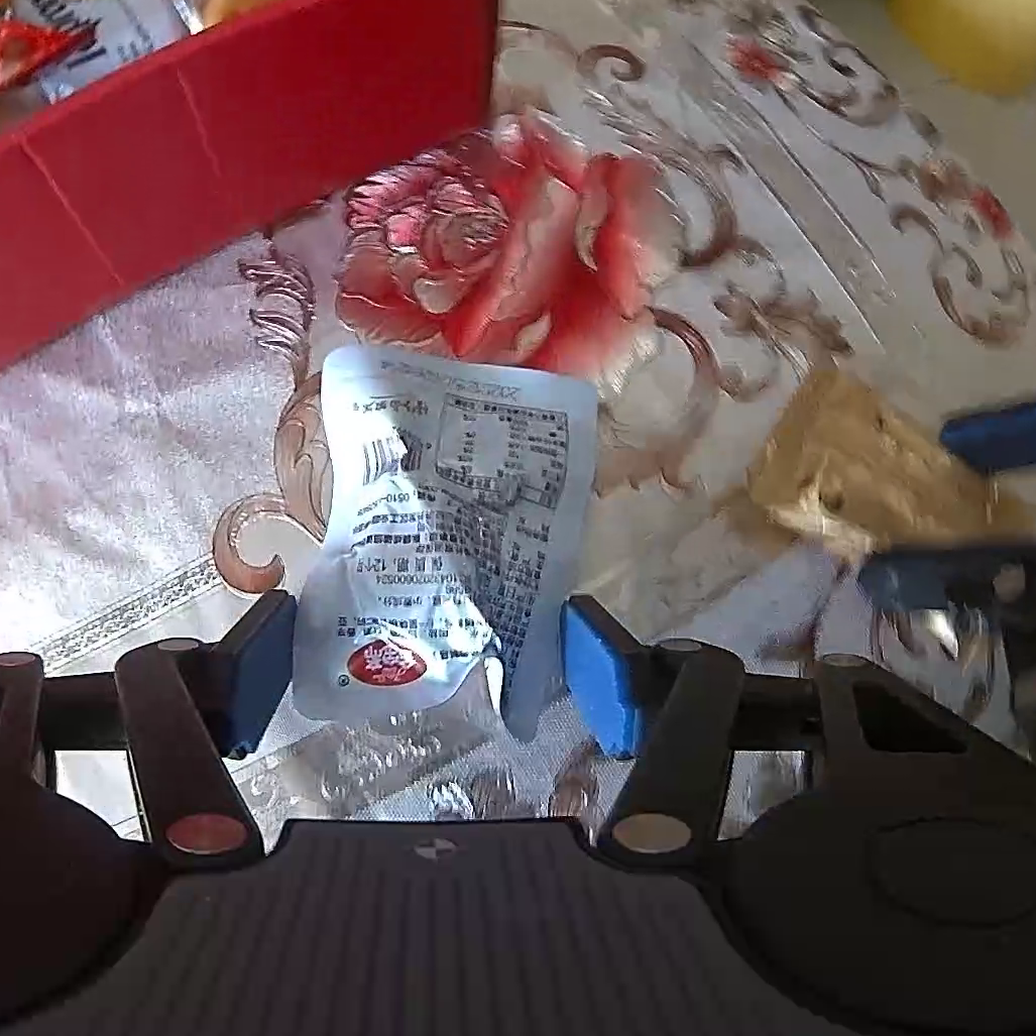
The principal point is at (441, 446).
Query: Please provide the camera-relative position of the silver snack pouch as an (x, y, z) triple in centimetres, using the convention x right, y down, z forward.
Result: (0.2, 1.9, 14.8)
